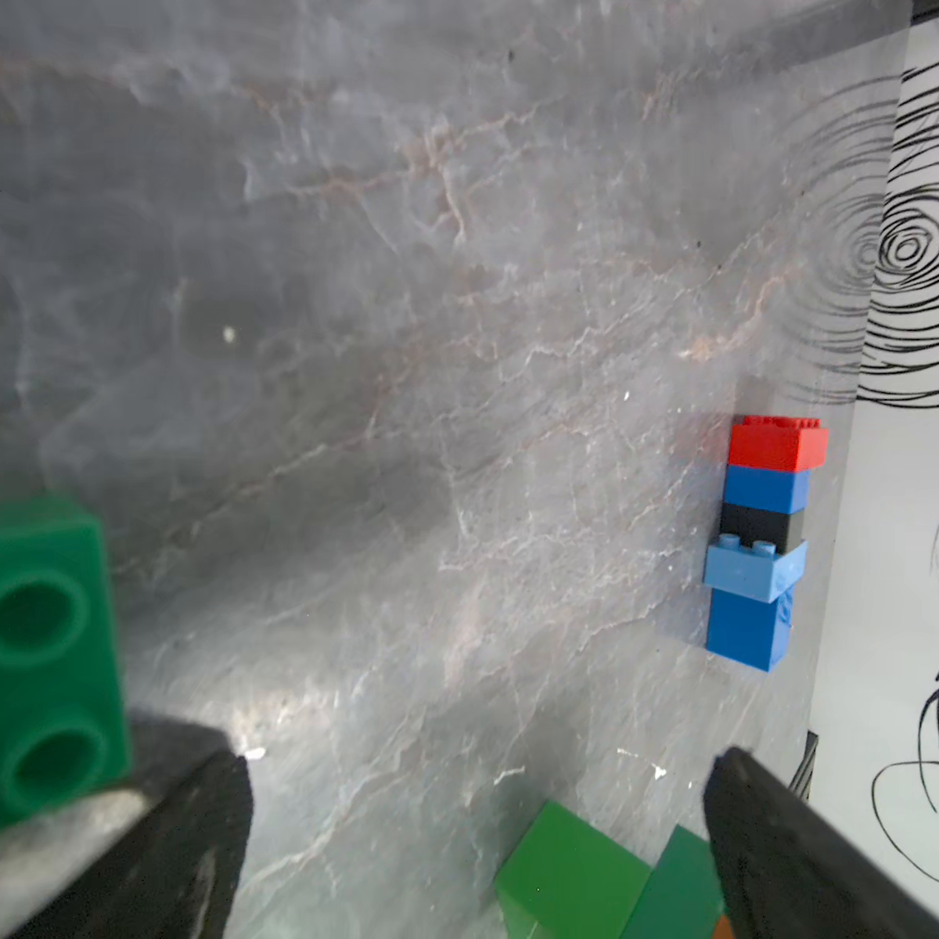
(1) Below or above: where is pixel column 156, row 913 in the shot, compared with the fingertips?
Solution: below
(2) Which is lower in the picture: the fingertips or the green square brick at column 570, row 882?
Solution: the green square brick at column 570, row 882
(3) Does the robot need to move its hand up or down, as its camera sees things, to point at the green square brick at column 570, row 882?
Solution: down
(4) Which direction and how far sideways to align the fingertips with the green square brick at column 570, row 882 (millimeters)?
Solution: 30 mm to the right
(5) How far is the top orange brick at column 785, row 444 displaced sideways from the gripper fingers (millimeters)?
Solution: 150 mm to the right
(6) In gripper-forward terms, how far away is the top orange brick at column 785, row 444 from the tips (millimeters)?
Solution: 170 mm
